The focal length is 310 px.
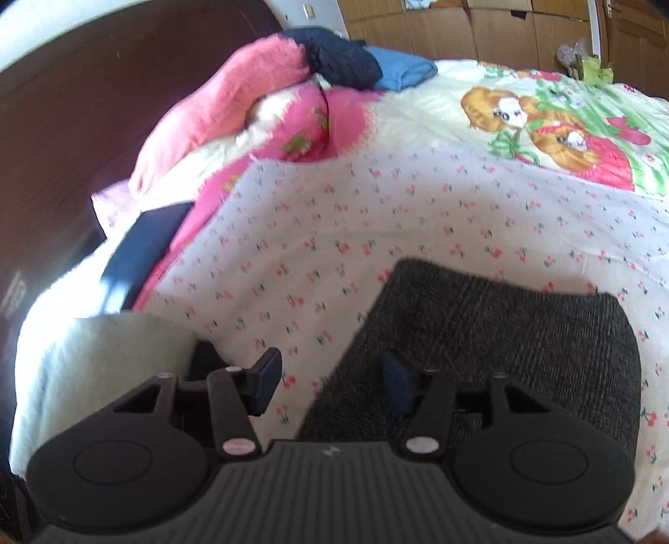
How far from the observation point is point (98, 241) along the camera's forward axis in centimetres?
57.1

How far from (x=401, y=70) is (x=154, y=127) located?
66.8cm

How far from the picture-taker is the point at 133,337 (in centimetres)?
24.3

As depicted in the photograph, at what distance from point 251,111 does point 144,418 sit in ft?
2.568

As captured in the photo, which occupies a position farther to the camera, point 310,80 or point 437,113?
point 310,80

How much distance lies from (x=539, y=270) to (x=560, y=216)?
86 mm

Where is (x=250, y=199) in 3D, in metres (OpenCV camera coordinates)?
(-0.119, -0.120, 0.438)

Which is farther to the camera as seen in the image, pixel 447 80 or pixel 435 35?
pixel 435 35

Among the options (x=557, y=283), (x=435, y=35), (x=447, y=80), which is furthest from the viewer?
(x=435, y=35)

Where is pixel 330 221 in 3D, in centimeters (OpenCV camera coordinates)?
(0.1, -7.0, 36.3)

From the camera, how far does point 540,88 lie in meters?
0.536

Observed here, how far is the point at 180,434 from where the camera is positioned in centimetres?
5.4

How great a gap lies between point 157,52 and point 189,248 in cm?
73.0

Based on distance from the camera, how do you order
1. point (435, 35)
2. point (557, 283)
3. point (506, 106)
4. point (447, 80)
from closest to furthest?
point (557, 283), point (506, 106), point (447, 80), point (435, 35)

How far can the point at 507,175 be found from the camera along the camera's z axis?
0.319 m

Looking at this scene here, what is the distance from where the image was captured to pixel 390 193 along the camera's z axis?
36.9cm

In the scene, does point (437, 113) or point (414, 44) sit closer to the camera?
point (437, 113)

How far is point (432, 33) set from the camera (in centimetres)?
144.5

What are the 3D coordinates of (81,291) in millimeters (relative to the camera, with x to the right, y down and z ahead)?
(-455, 21, 426)

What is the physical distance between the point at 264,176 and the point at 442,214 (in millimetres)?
296

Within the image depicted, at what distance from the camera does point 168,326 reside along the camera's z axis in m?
0.257

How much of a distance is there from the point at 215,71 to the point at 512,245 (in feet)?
3.269

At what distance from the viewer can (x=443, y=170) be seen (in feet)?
1.187
